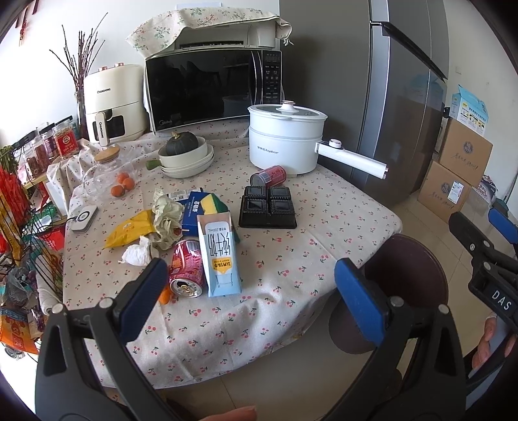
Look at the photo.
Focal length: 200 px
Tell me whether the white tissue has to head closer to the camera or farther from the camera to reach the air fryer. farther
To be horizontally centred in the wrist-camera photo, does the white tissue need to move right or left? right
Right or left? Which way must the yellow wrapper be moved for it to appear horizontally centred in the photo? right
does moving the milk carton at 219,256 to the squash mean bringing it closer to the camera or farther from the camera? farther
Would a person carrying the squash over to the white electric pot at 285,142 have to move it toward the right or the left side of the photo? right
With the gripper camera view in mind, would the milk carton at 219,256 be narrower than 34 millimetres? no
